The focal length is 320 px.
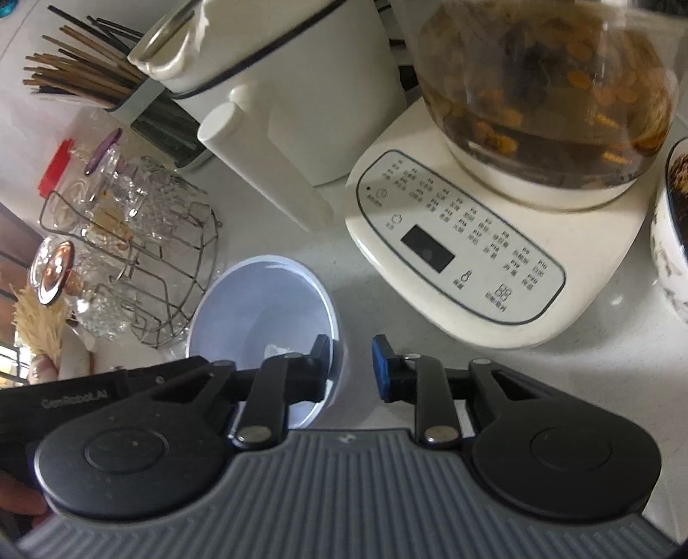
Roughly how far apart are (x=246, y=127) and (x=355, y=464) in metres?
0.14

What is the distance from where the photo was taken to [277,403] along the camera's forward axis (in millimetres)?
68

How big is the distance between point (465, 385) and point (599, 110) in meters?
0.11

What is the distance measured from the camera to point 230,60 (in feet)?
0.47

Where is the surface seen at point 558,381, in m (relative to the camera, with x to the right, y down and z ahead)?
(0.121, 0.069, 0.146)

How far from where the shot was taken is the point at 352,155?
0.23 metres

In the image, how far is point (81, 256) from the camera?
18.8 cm

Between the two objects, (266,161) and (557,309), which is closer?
(557,309)

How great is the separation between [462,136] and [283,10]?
116 millimetres

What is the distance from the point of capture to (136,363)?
0.944ft

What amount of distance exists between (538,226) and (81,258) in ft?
1.04

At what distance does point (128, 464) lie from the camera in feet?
0.12

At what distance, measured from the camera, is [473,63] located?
0.343 ft

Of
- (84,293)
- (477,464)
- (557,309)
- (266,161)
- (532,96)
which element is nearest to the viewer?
(477,464)

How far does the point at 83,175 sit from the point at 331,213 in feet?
0.88

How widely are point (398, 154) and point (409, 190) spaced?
0.103 feet

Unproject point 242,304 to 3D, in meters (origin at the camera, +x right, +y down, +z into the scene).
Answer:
(-0.069, 0.027, 0.196)

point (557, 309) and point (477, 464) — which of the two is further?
point (557, 309)

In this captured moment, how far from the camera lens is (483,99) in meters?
0.12

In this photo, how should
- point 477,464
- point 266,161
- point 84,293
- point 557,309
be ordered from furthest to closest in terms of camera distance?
point 84,293 → point 266,161 → point 557,309 → point 477,464

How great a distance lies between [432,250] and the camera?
0.559ft

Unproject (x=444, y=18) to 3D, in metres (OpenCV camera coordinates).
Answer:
(0.037, -0.096, 0.093)

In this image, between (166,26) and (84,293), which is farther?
(84,293)
